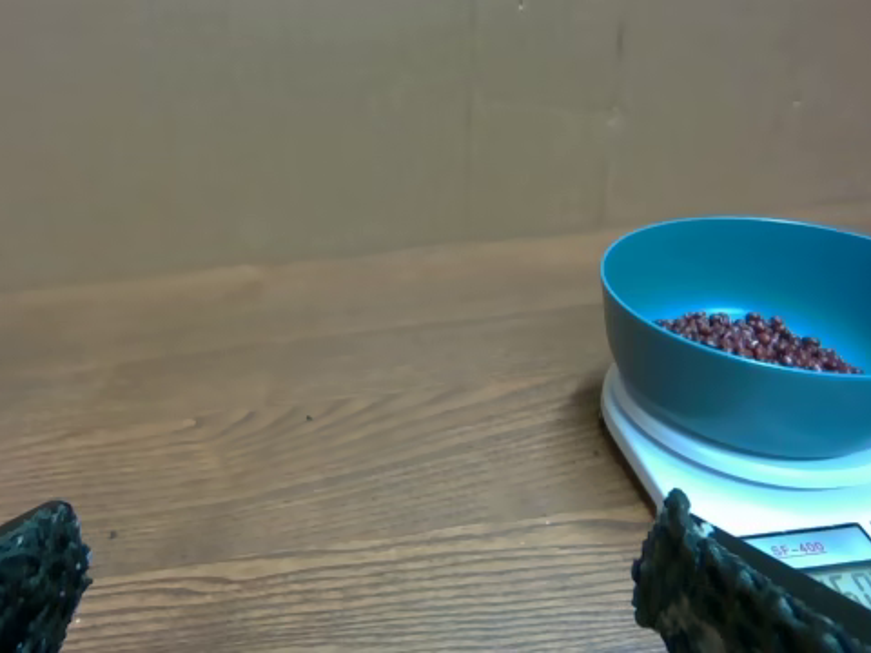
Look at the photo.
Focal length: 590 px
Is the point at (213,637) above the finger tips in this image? No
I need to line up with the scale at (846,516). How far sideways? Right by 217 millimeters
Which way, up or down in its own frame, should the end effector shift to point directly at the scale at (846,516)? Down
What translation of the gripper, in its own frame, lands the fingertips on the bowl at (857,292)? Right by 270 millimeters; down by 54 millimeters; forward by 231 millimeters
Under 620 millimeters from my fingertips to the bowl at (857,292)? Yes
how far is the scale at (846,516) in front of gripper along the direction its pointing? About 132 millimeters
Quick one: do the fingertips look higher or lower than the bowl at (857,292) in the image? Lower
